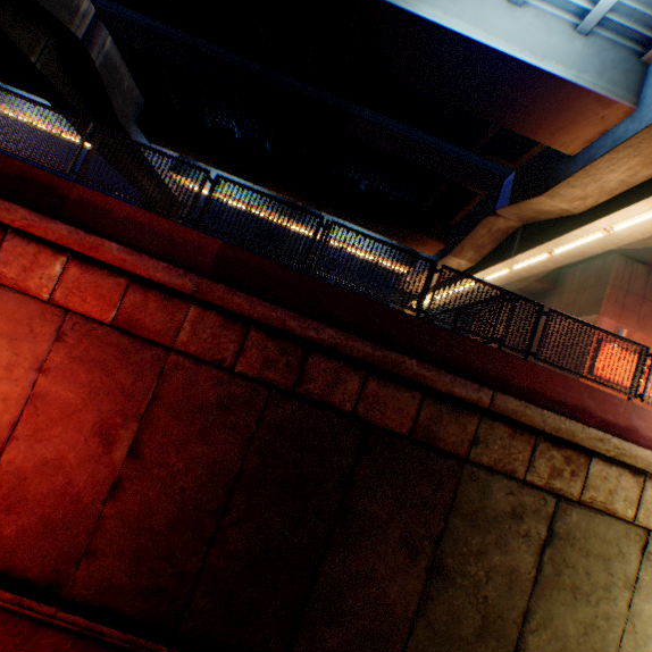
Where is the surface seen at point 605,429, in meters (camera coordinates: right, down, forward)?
(5.83, 2.16, 7.62)

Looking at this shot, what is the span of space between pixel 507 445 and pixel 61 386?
8.49 m

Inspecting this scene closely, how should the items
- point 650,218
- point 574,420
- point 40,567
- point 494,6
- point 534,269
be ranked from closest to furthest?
point 40,567
point 574,420
point 494,6
point 650,218
point 534,269

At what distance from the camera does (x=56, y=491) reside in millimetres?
6509

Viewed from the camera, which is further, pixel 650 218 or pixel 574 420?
pixel 650 218

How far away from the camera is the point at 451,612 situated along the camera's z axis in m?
6.92

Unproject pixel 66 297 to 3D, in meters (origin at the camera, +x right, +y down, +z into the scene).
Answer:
(-4.81, -0.54, 6.73)

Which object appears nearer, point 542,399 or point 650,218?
point 542,399

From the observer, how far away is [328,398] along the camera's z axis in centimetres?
699

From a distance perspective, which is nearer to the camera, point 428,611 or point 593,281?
point 428,611

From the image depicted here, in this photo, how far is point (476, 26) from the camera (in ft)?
27.6

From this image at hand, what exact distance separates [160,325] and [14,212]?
3.31 metres

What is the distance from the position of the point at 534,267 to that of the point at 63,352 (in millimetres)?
16166

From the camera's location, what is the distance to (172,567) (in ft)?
21.6

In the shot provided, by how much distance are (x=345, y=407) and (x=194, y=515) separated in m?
3.36

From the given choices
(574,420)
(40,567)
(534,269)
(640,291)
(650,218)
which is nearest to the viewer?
(40,567)

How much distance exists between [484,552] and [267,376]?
17.6 ft

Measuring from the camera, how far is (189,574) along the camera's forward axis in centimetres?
660

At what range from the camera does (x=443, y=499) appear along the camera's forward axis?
7.05 metres

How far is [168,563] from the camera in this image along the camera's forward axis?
659 cm

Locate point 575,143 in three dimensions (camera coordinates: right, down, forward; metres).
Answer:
(7.05, -5.16, 10.18)

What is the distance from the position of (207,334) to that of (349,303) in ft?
9.28

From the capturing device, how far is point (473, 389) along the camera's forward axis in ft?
23.2
